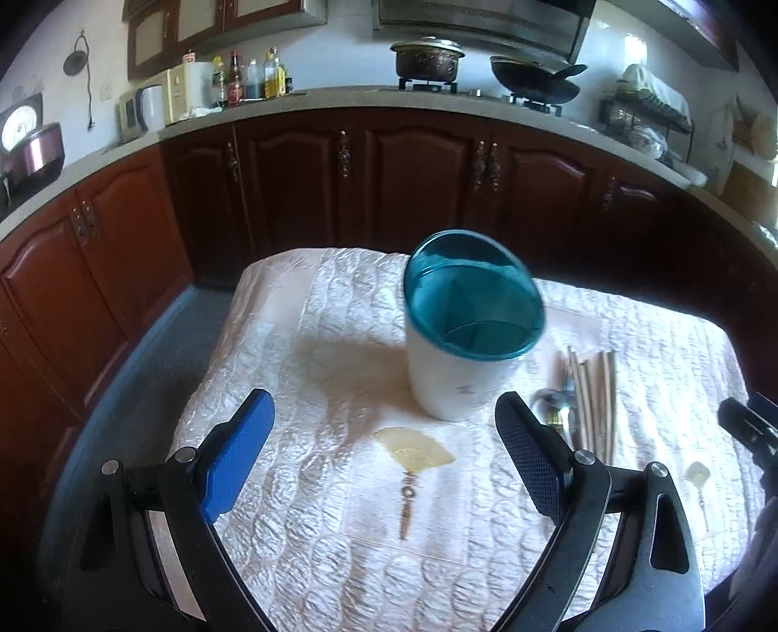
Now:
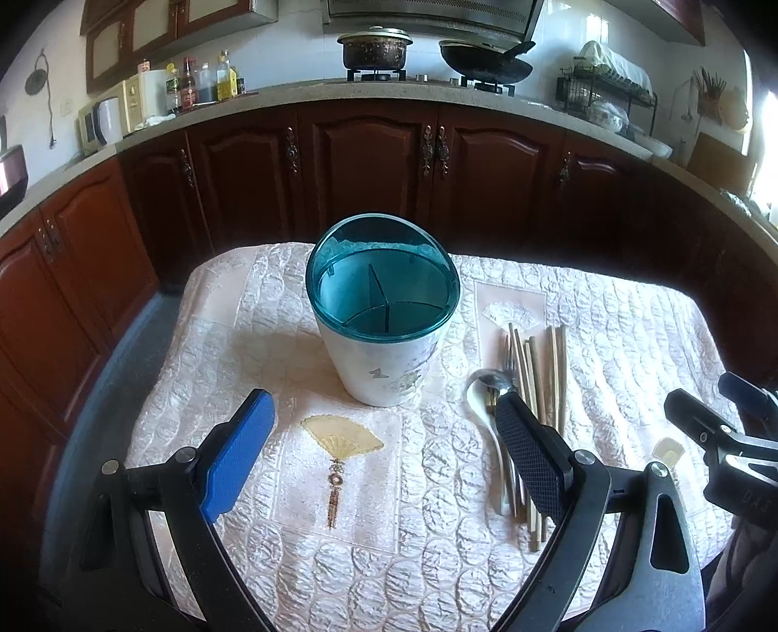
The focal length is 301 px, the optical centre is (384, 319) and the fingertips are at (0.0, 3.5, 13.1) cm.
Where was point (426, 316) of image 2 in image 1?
[515, 336]
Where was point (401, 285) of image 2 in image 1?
[487, 304]
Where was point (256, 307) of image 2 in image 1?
[323, 311]
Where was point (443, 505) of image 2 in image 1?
[509, 518]
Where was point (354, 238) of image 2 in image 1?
[443, 253]
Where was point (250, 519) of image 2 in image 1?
[317, 532]
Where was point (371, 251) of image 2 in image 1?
[458, 267]
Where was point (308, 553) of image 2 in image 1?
[379, 567]
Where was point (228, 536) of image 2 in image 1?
[290, 549]
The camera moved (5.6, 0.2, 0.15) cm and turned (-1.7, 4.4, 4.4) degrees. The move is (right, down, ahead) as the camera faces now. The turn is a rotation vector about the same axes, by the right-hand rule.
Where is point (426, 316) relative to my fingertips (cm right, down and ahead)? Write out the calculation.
Match in image 1: (515, 336)
Lens distortion: too large to triangulate
Depth by eye ≈ 23.6 cm
Right of the camera = (x − centre x) × depth ÷ focal length = (426 − 384) × 23.6 ÷ 301 = 3.3 cm
Down from the camera = (y − centre y) × depth ÷ focal length = (316 − 319) × 23.6 ÷ 301 = -0.2 cm
Offset = (right, down, depth) − fingertips = (3.3, -0.2, 23.6) − (0.0, 3.5, 13.1) = (3.3, -3.7, 10.5) cm
Between the fingers? no
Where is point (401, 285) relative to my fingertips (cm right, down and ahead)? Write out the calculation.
Match in image 1: (487, 304)
Lens distortion: small
Corrected for the turn = (487, 304) rotated by (1.7, -4.4, -4.4) degrees = (460, 289)
Parallax in x = 460 − 401 = 59 px
Pixels from centre = 460 − 384 = 76 px
Depth = (focal length × move right − pixels from centre × move ahead) ÷ parallax = (301 × 5.6 − 76 × 0.15) ÷ 59 = (1685.6 − 11.4) ÷ 59 = 1674.2 ÷ 59 = 28.4 cm
Right of the camera = (x − centre x) × depth ÷ focal length = (401 − 384) × 28.4 ÷ 301 = 1.6 cm
Down from the camera = (y − centre y) × depth ÷ focal length = (285 − 319) × 28.4 ÷ 301 = -3.2 cm
Offset = (right, down, depth) − fingertips = (1.6, -3.2, 28.4) − (0.0, 3.5, 13.1) = (1.6, -6.7, 15.3) cm
Between the fingers? no
